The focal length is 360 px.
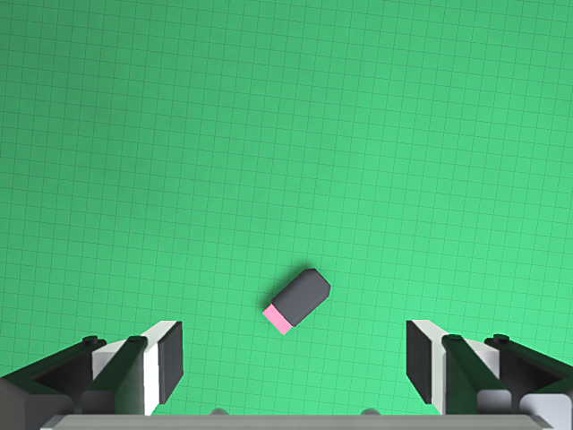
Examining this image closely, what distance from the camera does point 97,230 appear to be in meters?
0.27

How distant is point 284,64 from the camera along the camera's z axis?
0.27 meters

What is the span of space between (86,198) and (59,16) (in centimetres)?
13.5

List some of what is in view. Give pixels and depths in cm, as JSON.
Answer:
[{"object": "plug", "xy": [297, 300], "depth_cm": 26.0}]

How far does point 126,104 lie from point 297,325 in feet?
0.69

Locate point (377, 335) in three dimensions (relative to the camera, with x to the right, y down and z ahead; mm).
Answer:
(69, 92, 274)

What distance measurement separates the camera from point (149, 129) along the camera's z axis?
268mm

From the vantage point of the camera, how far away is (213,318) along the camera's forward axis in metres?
0.27

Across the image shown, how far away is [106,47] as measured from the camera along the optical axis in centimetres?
26.5

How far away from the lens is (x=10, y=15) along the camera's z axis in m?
0.26

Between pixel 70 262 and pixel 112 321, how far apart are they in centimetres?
5.4

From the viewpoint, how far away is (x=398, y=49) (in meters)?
0.27

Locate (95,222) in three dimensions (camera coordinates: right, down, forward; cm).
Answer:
(-14.4, 0.6, 27.1)

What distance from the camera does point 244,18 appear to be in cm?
26.4

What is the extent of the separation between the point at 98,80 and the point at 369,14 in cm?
20.7
